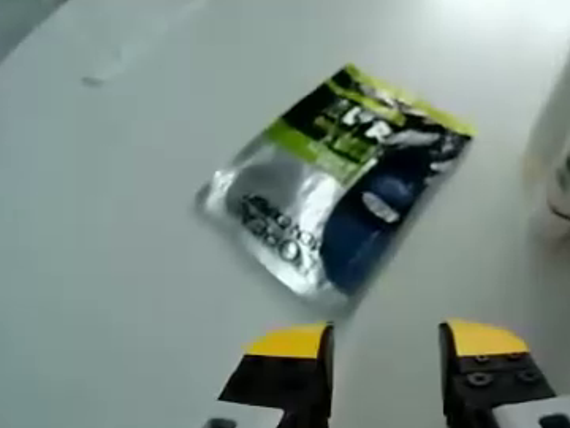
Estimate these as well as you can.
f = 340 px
Query: If I'm looking through this camera, how far away is the point at column 148, row 359 in inches? Roughly is fine.
Result: ~7in
Query: Give me the direct distance from the point at column 148, row 359 to the point at column 458, row 81. [inches] Roughly is fine.
Result: ~12in
Query: How much farther from the viewer is the point at column 458, row 81 than the point at column 293, row 360 in inches? Roughly is fine.
Result: ~6in
Query: The point at column 293, row 360 is how far from the point at column 412, row 270 in inches? Roughly is fine.
Result: ~4in
Query: how far is it the point at column 148, row 324 to the point at column 458, row 406
[inches] Roughly is fine.
Result: ~7in
Query: At what distance from the camera does the point at column 412, row 270 appear in inches? Roughly is fine.
Result: ~7in
Query: What distance is the point at column 211, row 374 from the camera at in inches? Roughly is fine.
Result: ~6in
